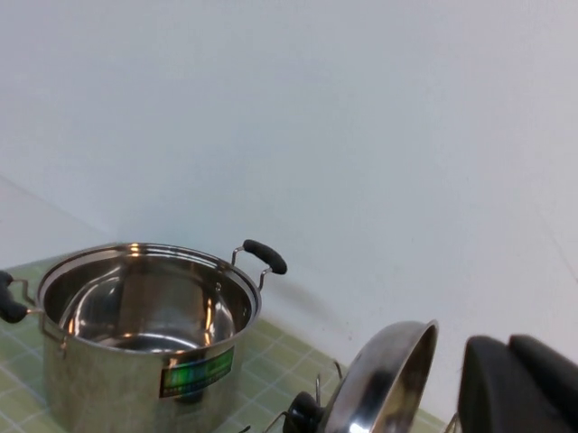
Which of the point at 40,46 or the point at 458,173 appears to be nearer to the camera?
the point at 458,173

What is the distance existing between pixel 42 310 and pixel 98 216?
0.468 metres

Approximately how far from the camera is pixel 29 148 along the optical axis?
40.41 inches

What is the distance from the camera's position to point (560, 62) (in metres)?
0.487

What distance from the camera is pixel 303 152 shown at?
673mm

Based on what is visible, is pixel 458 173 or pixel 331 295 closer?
pixel 458 173

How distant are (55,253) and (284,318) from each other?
358 millimetres

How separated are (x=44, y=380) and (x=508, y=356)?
0.543 metres

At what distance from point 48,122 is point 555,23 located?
822mm

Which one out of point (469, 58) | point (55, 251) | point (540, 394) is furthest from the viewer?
point (55, 251)

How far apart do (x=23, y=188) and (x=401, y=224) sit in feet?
2.462

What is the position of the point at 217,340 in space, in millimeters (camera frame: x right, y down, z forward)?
(-84, 135, 661)

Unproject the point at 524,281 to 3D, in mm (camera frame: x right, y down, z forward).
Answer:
(236, 53, 548)

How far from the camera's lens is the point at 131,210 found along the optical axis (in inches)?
35.73

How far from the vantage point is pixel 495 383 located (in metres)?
0.093

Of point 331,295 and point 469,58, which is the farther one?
point 331,295

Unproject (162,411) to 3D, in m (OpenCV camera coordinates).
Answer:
(-0.117, 0.172, 0.517)

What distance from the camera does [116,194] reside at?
3.012ft

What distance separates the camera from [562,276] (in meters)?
0.525

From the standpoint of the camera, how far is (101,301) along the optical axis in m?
0.643

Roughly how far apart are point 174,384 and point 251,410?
0.439ft

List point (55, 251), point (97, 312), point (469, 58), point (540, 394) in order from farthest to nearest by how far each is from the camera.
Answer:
point (55, 251)
point (97, 312)
point (469, 58)
point (540, 394)

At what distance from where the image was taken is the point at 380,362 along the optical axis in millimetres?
388
